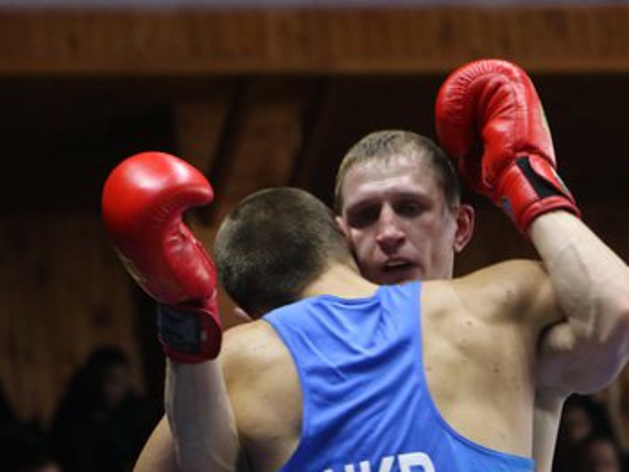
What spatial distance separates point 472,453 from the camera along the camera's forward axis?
11.3 feet

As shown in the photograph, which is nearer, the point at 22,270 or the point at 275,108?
the point at 275,108

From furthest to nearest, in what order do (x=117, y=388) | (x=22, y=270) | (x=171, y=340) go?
(x=22, y=270)
(x=117, y=388)
(x=171, y=340)

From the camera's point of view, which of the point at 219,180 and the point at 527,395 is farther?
the point at 219,180

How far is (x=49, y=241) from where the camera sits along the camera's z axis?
557 inches

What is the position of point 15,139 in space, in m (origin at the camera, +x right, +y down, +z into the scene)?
(-1.18, -0.38, 11.71)

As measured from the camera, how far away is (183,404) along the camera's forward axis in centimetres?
337

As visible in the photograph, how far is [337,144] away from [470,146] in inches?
328

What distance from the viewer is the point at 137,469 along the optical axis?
12.3 feet

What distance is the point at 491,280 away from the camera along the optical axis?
359 cm

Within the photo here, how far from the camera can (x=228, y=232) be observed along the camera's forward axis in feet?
12.6

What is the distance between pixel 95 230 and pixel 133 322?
0.47 meters

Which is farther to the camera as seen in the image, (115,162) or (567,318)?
(115,162)

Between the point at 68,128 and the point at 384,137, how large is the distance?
7.46m

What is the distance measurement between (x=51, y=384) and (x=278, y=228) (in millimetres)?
10243

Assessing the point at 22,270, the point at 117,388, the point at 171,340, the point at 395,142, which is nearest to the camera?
the point at 171,340

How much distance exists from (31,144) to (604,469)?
2742 millimetres

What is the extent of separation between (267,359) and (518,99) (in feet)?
1.57

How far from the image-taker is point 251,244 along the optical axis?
12.5 feet

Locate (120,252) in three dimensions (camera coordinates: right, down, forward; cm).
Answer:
(-22, 2, 330)

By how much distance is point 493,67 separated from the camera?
3.88 meters

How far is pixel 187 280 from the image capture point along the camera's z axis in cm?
326

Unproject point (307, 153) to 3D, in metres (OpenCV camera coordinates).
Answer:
(-0.03, -0.31, 11.11)
